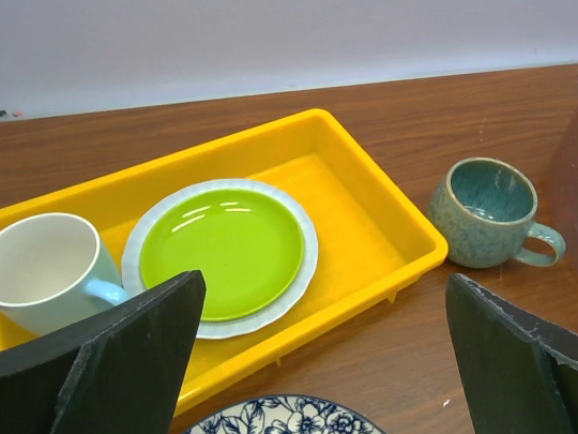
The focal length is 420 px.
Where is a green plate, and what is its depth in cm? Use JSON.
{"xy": [233, 235], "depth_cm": 42.8}
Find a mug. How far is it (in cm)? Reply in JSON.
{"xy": [483, 206], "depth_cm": 48.6}
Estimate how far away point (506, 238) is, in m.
0.401
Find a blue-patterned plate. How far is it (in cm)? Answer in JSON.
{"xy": [302, 431], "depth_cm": 30.0}
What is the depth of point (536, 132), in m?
0.619
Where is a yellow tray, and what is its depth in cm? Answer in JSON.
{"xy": [378, 243], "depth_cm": 46.6}
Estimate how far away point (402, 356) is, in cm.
39.0
